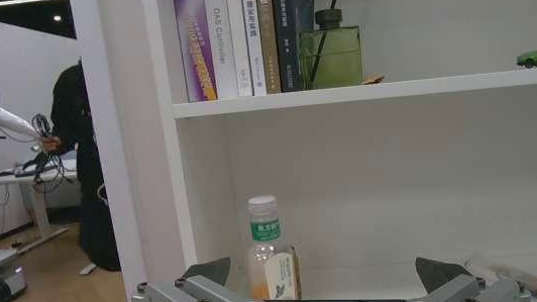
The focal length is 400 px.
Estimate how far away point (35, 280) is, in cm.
287.7
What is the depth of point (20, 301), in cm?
255.2
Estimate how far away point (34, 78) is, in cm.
430.3
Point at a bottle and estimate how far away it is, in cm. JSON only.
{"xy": [274, 269], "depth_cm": 55.3}
